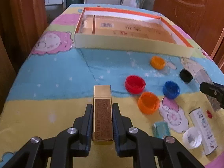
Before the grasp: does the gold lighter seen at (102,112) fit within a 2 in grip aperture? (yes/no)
yes
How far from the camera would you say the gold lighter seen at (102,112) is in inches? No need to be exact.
The camera is 4 in from the gold lighter seen at (102,112).
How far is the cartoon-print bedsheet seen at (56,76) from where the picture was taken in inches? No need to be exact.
Approximately 7 in.
